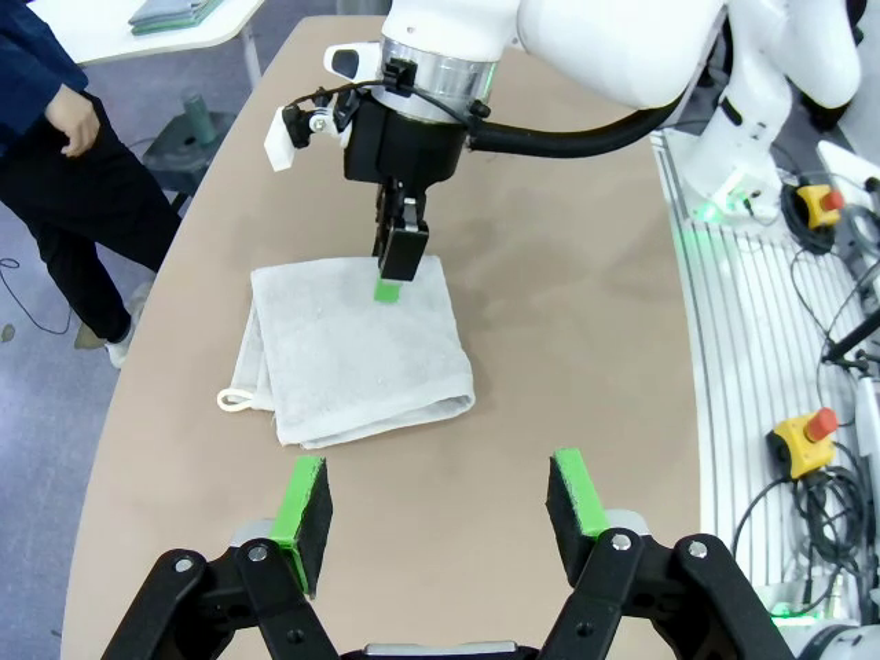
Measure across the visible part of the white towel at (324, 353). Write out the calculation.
Actual span ≈ 22.1 cm
Edges: (235, 366), (457, 334)
Span in pixels = sqrt((457 - 235)^2 + (366 - 334)^2) = 224 px
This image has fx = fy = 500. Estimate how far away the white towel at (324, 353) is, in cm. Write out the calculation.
Depth = focal length * actual span / span in pixels = 500 * 22.1 / 224 = 49.3 cm
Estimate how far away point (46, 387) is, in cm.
133.3
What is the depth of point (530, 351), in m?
0.485
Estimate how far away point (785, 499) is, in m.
0.557
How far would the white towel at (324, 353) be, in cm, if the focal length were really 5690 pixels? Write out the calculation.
Depth = focal length * actual span / span in pixels = 5690 * 22.1 / 224 = 561.4 cm
